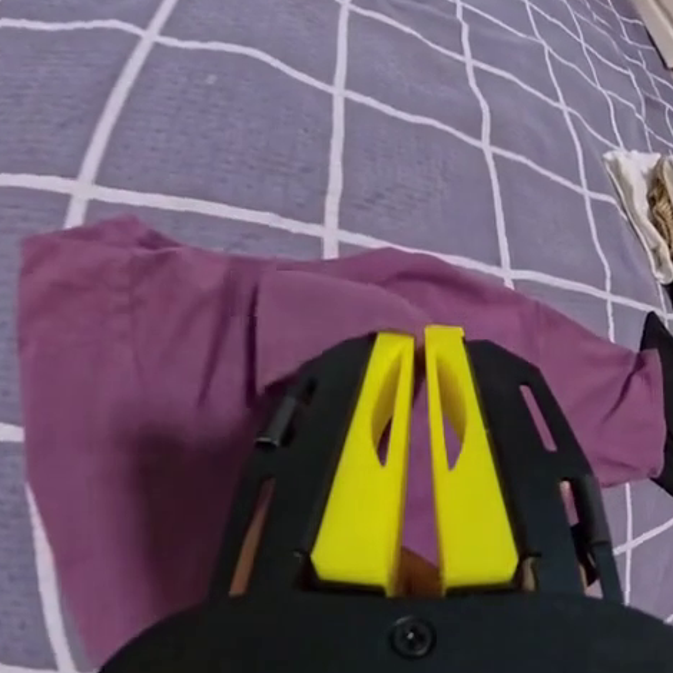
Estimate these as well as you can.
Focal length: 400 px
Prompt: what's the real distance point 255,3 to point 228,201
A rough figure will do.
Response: It's about 10 in.

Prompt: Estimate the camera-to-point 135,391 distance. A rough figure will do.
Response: I'd estimate 9 in.

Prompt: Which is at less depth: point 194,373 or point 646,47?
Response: Point 194,373 is nearer the lens.

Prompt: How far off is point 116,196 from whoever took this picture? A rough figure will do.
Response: It's 10 in away.

